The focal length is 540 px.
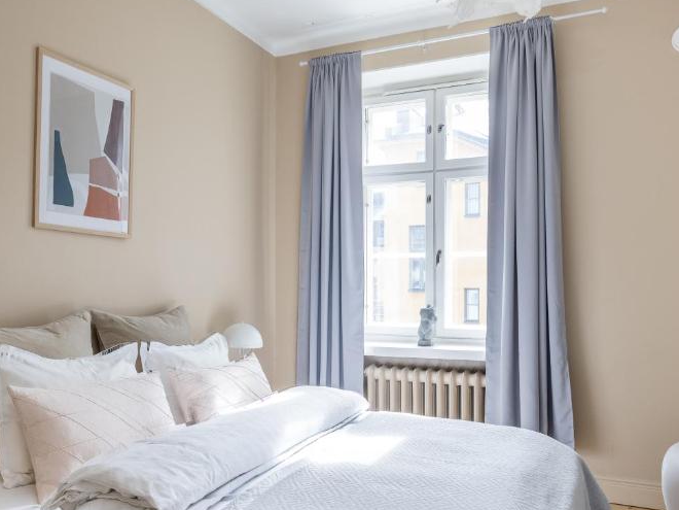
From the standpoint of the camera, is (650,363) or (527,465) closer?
(527,465)

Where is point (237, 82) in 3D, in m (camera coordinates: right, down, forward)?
(-0.63, -1.08, 3.61)

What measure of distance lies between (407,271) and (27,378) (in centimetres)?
230

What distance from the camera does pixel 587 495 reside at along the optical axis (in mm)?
1889

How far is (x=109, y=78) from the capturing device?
2.71 metres

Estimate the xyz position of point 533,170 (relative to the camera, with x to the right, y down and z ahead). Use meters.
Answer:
(1.07, -0.46, 2.90)

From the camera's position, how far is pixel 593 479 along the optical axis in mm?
1958

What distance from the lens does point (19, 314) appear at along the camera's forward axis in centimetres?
231

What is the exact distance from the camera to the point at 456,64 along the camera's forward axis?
342 cm

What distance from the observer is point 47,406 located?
1.80 metres

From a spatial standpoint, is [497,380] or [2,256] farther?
[497,380]

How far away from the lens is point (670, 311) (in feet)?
8.76

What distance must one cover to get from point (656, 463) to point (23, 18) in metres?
3.57

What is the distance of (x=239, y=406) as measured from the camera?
233cm

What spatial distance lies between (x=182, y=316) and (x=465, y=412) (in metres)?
1.65

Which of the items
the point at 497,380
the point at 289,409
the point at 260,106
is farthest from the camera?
the point at 260,106

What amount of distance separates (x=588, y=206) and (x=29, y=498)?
277 centimetres

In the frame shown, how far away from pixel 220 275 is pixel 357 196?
0.98 metres

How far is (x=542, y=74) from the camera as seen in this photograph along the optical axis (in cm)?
295

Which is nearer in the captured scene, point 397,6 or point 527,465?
point 527,465

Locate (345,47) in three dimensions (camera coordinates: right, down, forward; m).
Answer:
(0.05, -1.36, 3.67)

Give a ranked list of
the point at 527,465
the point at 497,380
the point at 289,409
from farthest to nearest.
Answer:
the point at 497,380 → the point at 289,409 → the point at 527,465

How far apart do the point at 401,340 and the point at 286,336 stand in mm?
786
